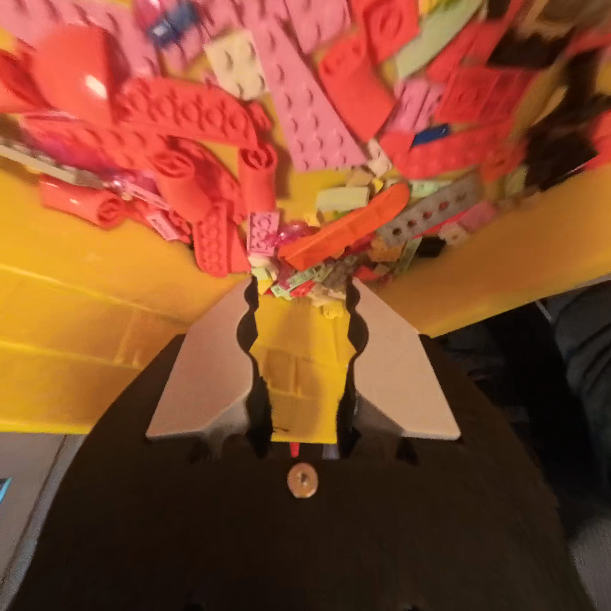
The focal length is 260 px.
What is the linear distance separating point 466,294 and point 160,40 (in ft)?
0.546

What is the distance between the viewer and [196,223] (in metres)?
0.122

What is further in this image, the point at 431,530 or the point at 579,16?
the point at 579,16

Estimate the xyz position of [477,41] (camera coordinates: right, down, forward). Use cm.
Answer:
(5.5, -8.5, 8.2)

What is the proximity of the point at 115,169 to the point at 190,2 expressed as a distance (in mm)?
64

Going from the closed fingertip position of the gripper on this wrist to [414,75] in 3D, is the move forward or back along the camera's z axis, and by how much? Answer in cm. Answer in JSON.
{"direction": "back", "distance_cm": 6.3}

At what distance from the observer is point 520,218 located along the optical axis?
0.442 feet

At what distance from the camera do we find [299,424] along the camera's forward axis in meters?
0.156

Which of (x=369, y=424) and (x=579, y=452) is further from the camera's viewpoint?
(x=579, y=452)

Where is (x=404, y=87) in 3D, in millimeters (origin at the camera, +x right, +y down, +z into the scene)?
(35, -77, 90)

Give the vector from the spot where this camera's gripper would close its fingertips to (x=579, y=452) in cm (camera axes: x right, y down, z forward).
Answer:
(32.0, 18.8, 14.8)

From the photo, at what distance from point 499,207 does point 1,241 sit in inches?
8.81

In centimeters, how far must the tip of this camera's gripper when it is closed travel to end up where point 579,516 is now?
32.4

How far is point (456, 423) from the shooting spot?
0.211 ft

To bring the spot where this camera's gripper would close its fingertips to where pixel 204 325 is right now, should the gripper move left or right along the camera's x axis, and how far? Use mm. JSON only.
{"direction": "left", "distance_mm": 38}

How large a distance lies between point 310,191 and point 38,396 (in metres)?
0.133

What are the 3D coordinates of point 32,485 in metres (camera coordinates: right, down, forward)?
(-1.819, 1.203, 1.710)

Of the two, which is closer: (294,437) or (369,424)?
(369,424)

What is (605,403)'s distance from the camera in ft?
0.837

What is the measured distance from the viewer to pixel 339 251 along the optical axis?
15.0 centimetres

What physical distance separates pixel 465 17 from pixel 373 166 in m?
0.048

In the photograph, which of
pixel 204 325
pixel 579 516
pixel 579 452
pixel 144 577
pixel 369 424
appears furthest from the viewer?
pixel 579 452

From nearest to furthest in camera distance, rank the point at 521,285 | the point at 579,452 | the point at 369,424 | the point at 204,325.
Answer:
the point at 369,424, the point at 204,325, the point at 521,285, the point at 579,452

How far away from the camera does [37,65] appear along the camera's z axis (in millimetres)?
77

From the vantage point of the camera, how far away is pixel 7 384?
8.5 cm

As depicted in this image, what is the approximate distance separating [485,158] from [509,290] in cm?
6.5

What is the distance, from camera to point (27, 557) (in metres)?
1.636
